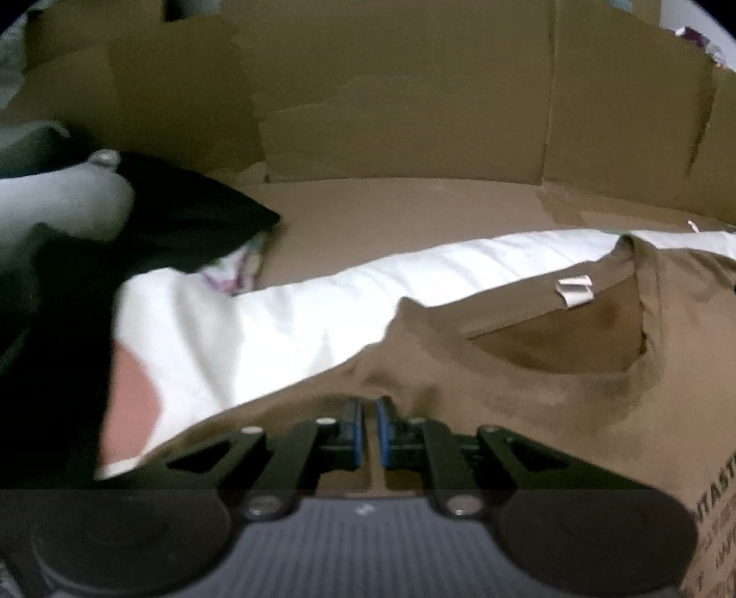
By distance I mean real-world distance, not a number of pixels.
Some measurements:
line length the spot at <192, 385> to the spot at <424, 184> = 29 centimeters
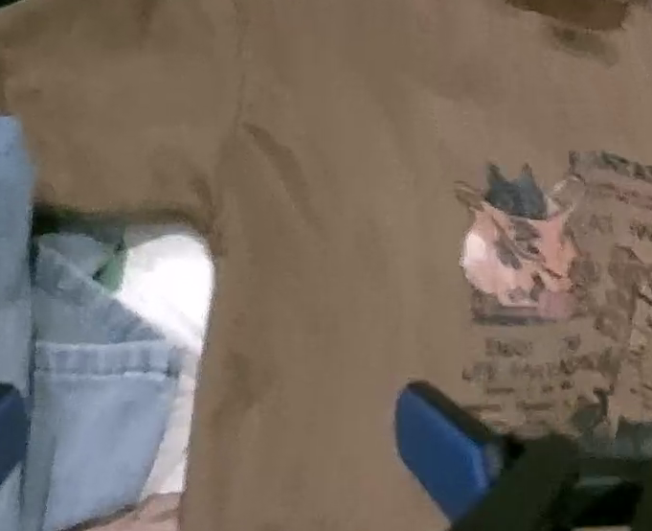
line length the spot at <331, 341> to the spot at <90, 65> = 21 centimeters
